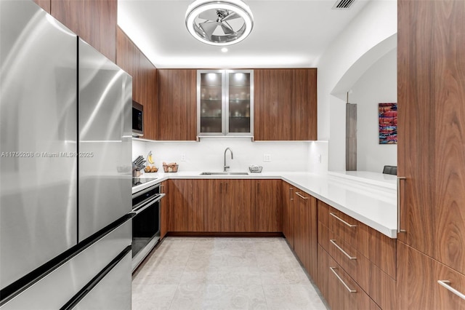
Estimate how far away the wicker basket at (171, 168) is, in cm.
368.0
